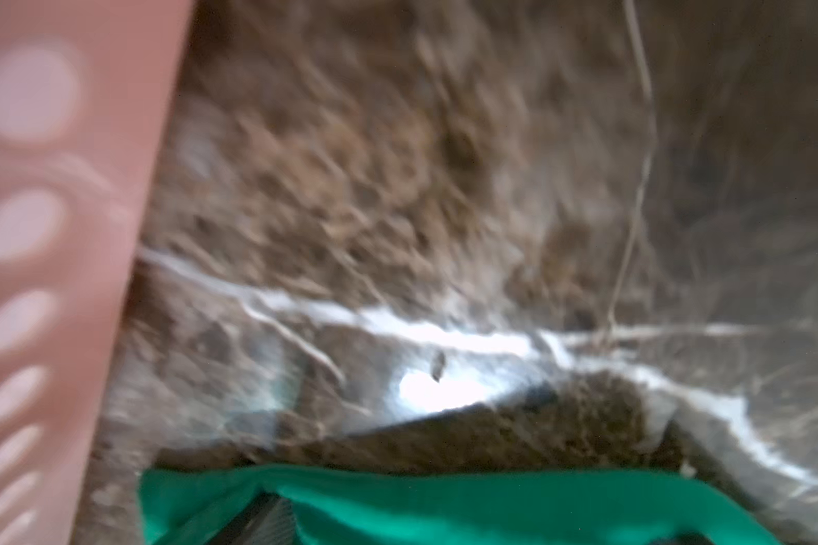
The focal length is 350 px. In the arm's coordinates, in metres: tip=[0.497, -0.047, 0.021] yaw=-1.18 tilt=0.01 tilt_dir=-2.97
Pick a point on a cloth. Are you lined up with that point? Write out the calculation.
Cloth: at (387, 527)
Where the gripper would land: (455, 491)
Gap right in the image ≈ -0.018 m
Gap up in the image ≈ 0.002 m
Image right, in the arm's axes = (cos(yaw), sin(yaw)) = (cos(-1.18), sin(-1.18)) = (0.381, -0.925)
Image up, in the arm's axes = (-sin(yaw), cos(yaw)) = (0.925, 0.381)
Move = gap right × image right + gap up × image up = -0.018 × (0.381, -0.925) + 0.002 × (0.925, 0.381) = (-0.005, 0.017) m
New position = tip + move = (0.497, -0.047) + (-0.005, 0.017) = (0.492, -0.030) m
Distance to move = √((-0.005)² + 0.017²) = 0.018 m
Lined up (within 0.02 m)? 0.018 < 0.02, so yes
